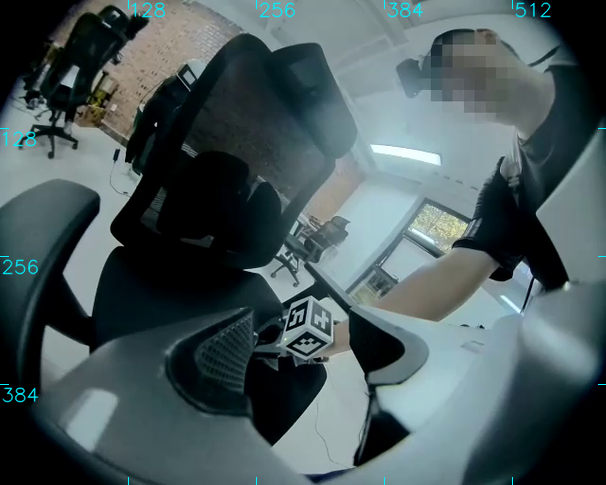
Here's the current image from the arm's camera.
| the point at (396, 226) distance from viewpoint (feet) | 7 |
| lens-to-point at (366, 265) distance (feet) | 8 |
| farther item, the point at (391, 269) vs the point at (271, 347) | point at (391, 269) |
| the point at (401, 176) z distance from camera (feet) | 8 |
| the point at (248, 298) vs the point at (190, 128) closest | point at (190, 128) |
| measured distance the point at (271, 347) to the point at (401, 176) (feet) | 11 |
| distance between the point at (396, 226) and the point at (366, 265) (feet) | 3 |
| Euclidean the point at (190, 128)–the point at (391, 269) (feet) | 9 |
